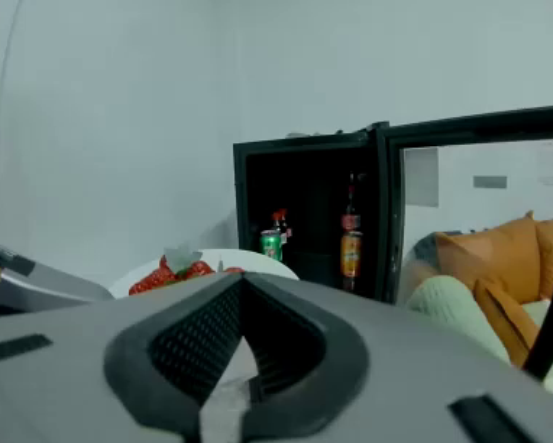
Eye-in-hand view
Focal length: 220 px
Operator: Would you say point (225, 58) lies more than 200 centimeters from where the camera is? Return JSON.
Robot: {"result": false}
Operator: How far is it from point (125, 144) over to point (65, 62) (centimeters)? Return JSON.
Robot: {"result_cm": 28.6}
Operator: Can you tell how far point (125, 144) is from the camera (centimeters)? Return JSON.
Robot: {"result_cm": 52.0}
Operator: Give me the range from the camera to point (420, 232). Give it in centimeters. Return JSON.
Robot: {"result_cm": 88.7}
